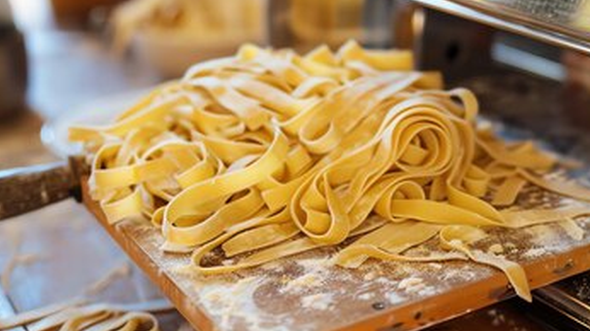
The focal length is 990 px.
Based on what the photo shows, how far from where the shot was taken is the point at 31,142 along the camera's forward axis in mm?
1333

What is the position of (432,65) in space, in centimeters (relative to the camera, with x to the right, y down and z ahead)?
(16, -12, 114)

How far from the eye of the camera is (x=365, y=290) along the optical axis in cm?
71

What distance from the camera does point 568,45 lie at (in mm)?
792

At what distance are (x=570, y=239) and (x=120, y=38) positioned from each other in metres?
1.05

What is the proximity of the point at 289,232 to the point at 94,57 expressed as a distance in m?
0.99

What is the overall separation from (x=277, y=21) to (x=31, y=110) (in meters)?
0.37

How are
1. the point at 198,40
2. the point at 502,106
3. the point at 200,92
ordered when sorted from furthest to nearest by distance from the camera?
the point at 198,40 → the point at 502,106 → the point at 200,92

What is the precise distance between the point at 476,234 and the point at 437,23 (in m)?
0.41

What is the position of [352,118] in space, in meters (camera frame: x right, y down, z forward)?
(0.05, -0.04, 0.87)

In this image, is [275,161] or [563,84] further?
[563,84]

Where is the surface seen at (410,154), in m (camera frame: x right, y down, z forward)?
(0.10, -0.01, 0.83)

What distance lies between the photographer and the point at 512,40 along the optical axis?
143cm

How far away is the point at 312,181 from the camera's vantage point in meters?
0.81

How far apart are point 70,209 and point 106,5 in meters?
0.88

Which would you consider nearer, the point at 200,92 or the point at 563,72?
the point at 200,92

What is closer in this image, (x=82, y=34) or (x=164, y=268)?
(x=164, y=268)

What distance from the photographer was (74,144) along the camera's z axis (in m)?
1.01

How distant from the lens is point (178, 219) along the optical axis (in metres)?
0.81

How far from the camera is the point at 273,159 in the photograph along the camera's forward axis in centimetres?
82

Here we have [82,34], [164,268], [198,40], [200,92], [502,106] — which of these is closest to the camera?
[164,268]

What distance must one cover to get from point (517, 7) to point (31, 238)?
0.57 metres

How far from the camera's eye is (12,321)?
90 centimetres
